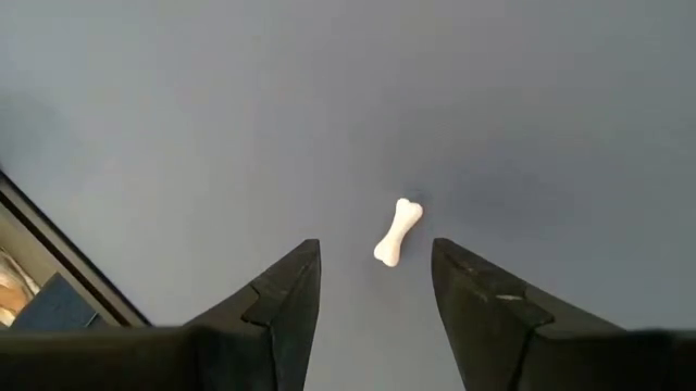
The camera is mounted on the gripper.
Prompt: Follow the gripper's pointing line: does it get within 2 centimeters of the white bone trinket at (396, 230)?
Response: yes

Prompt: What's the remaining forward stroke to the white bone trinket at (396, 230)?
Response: ~0.026 meters

